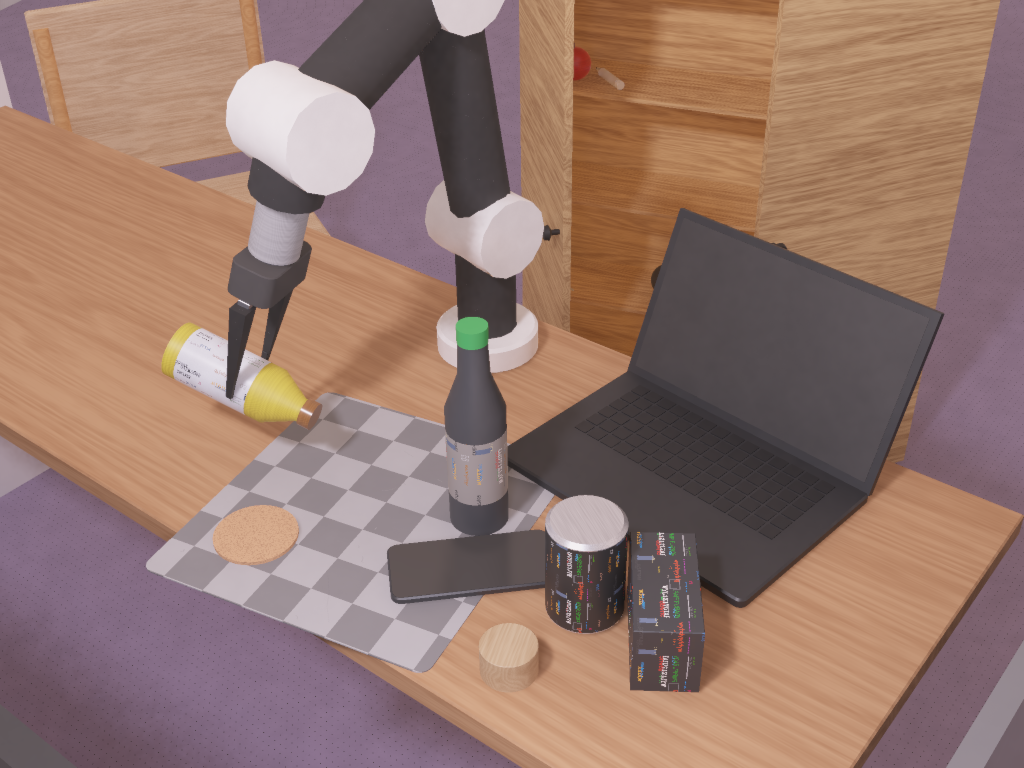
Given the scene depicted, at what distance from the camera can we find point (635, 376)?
1465mm

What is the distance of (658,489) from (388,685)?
0.93 metres

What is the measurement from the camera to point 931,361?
281.4 centimetres

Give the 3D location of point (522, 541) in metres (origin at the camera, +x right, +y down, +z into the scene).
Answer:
(0.010, 0.155, 1.242)

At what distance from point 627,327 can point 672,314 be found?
1.38m

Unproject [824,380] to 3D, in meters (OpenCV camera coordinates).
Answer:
(0.326, -0.004, 1.312)

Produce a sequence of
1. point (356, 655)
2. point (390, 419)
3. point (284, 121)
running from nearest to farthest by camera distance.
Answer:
1. point (284, 121)
2. point (356, 655)
3. point (390, 419)

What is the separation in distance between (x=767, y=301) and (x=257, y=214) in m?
0.55

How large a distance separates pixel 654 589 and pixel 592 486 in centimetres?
22.5

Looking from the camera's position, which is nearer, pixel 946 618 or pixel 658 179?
pixel 946 618

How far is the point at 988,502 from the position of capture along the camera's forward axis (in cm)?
129.4

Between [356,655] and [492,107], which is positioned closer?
[356,655]

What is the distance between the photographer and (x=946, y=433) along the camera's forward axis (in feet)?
8.53

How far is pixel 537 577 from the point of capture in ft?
3.94

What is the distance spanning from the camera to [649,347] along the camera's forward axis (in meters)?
1.45

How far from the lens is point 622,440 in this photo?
1.37 m

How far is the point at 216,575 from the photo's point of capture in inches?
48.09
